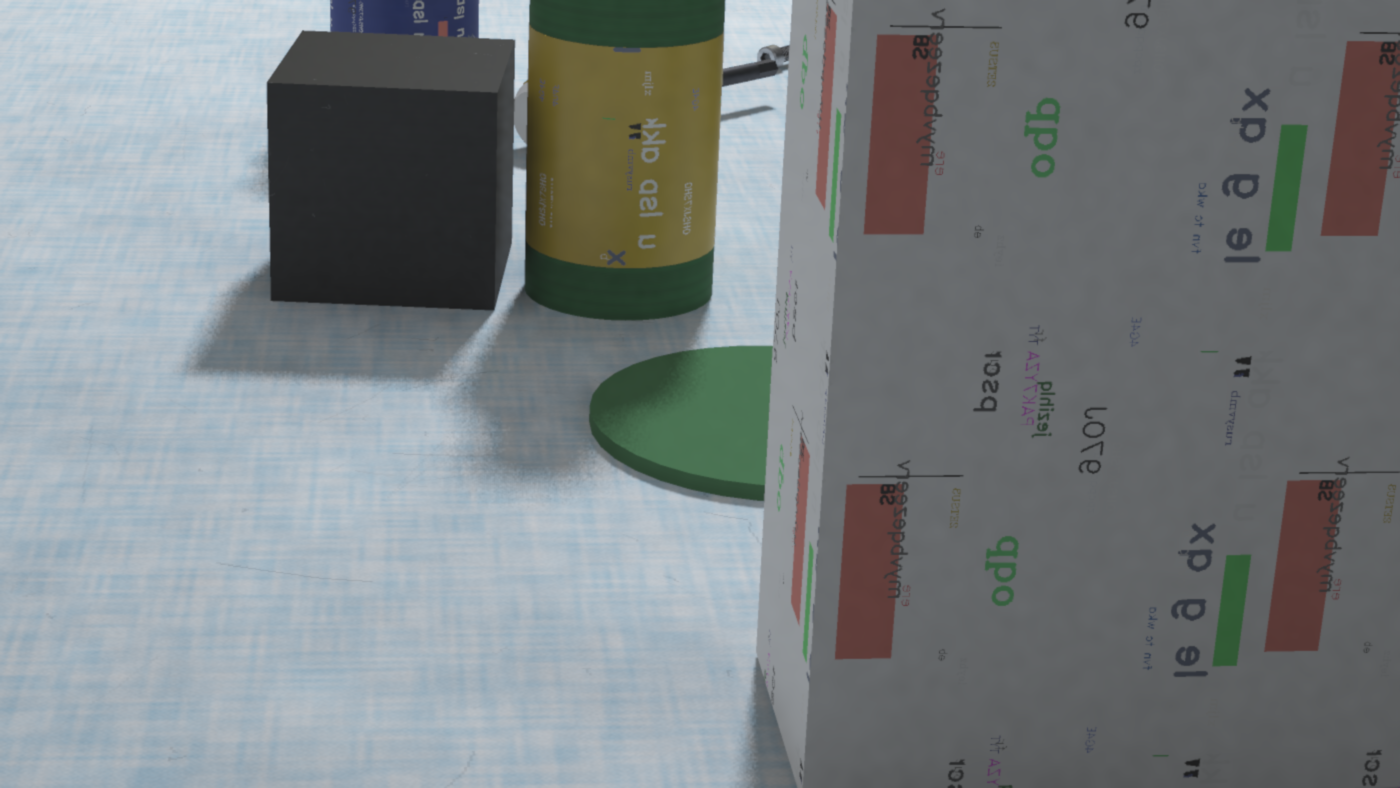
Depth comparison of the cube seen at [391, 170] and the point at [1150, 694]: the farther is the cube seen at [391, 170].
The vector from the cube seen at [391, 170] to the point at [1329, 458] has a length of 313 millimetres.
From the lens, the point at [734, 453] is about 593 millimetres away.
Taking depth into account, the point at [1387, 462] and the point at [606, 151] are 282 millimetres apart.
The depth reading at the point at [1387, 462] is 441 millimetres.
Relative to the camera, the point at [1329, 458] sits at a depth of 440 millimetres.
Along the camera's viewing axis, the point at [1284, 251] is 424 millimetres out.
